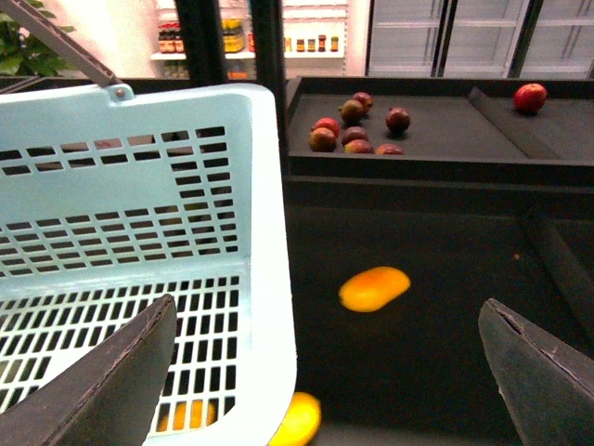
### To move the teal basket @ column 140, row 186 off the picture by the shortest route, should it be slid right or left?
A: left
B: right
A

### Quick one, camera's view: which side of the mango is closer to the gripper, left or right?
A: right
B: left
B

